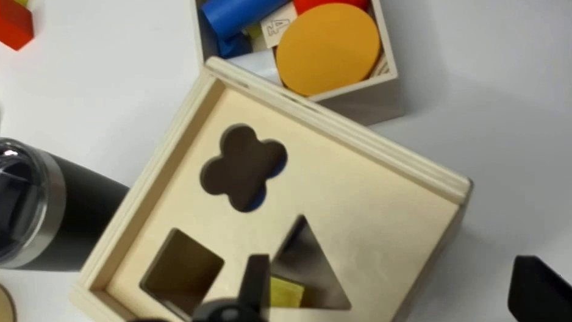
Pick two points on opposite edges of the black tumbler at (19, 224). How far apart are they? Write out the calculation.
True span ≈ 6.5 cm
Edges: (2, 267), (49, 153)
Apparent span = √((49 - 2)² + (267 - 153)²) = 123 px
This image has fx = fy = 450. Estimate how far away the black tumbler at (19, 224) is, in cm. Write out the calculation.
Depth = focal length · true span / apparent span = 450 · 6.5 / 123 = 23.8 cm
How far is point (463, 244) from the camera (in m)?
0.303
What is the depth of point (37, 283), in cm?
39.6
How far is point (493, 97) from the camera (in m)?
0.314
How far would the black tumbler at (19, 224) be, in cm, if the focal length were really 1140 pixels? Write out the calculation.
Depth = focal length · true span / apparent span = 1140 · 6.5 / 123 = 60.2 cm
